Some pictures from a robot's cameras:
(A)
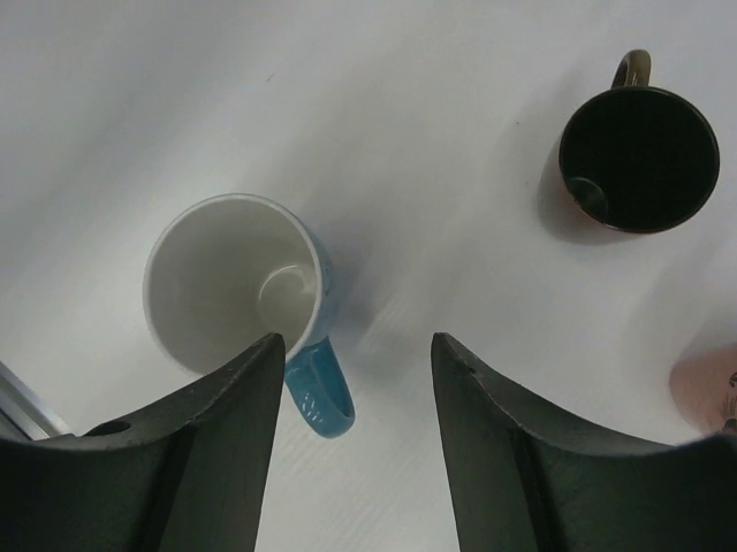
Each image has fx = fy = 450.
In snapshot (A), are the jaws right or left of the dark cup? Left
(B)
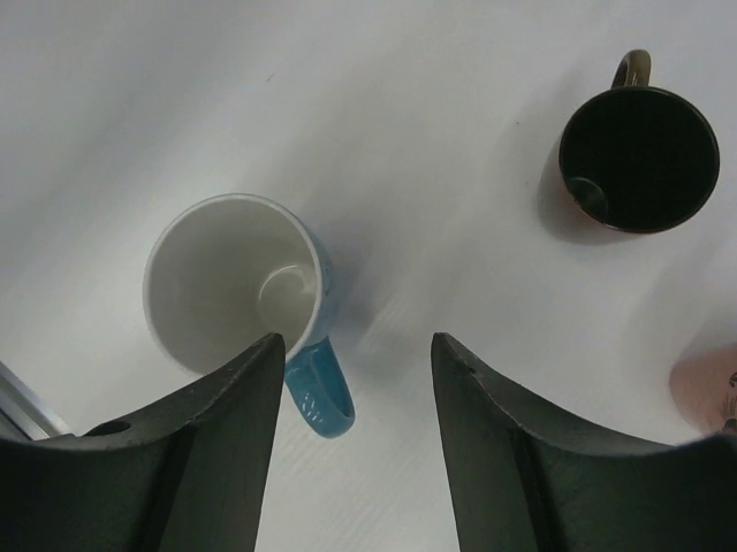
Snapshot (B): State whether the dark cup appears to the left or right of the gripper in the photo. Right
